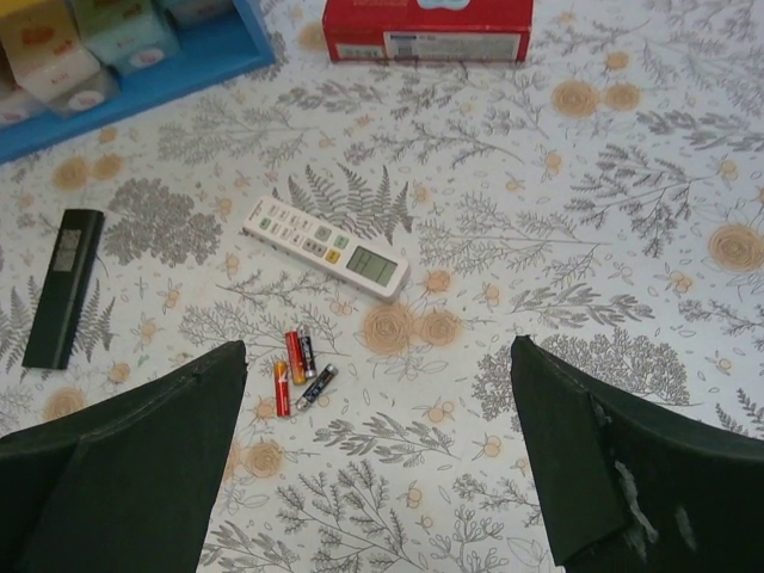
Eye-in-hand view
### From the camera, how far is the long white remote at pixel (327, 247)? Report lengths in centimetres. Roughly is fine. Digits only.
39

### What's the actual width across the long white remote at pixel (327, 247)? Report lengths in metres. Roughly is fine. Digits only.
0.04

